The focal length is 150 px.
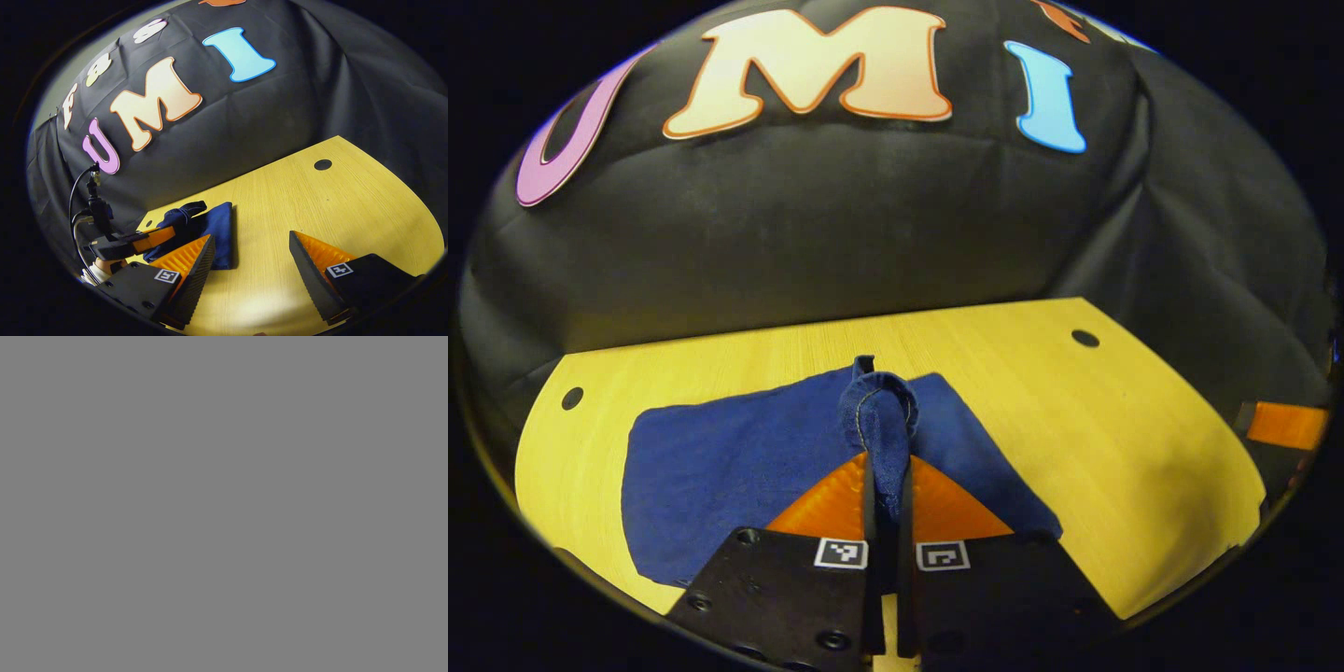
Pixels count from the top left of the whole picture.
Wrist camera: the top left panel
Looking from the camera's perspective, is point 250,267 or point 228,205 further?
point 228,205

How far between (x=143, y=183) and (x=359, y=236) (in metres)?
0.838

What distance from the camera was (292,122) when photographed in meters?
0.495

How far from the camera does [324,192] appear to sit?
307 millimetres

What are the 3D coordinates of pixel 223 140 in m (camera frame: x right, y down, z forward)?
(-0.004, -0.115, 0.551)

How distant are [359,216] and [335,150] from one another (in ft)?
1.041

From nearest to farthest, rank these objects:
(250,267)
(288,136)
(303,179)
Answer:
(250,267) → (303,179) → (288,136)

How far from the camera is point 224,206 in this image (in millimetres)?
438

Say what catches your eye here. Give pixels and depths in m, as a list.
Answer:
- jeans [221,223]: 0.377 m
- table [348,219]: 0.205 m

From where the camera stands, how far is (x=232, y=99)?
47.2cm

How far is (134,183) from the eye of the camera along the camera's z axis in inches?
26.99

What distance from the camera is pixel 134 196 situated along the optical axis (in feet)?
2.378

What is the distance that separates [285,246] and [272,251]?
0.030 m

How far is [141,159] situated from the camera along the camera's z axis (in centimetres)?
61.9

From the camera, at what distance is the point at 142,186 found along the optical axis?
2.269 ft

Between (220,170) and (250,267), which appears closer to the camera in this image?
(250,267)

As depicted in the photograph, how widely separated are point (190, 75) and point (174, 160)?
15.25 inches

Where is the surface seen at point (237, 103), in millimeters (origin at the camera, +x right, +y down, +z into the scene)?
(41, -258, 477)
